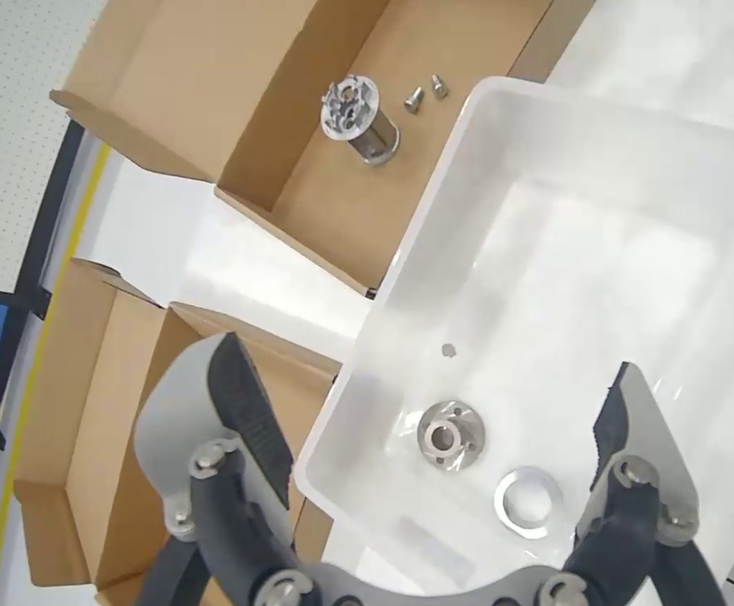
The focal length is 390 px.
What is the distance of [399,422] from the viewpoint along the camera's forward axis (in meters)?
0.330

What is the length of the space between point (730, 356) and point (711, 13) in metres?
0.257

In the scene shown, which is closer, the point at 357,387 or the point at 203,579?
the point at 203,579

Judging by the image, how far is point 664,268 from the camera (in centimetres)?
25.0

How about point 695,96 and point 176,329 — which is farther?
point 176,329

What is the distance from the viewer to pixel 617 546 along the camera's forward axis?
0.061 meters

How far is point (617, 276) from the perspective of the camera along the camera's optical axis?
0.868 ft

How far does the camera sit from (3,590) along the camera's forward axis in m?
2.131

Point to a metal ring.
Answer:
(528, 500)

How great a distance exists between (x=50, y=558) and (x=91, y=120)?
462 millimetres

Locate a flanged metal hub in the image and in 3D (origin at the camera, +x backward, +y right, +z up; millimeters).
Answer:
(451, 436), at (-302, 69, -109)

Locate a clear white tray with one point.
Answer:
(415, 227)

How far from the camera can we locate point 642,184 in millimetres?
259

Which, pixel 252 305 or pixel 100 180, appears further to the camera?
pixel 100 180

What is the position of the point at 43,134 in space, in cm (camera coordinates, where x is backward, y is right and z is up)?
(-168.9, -130.4, 67.9)

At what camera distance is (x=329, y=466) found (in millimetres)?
278

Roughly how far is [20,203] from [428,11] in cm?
201.7

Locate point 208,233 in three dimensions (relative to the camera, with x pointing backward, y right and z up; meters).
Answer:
(-0.474, -0.182, 0.079)

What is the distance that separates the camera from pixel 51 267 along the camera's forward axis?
1820 mm

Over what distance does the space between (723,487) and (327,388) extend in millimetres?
313
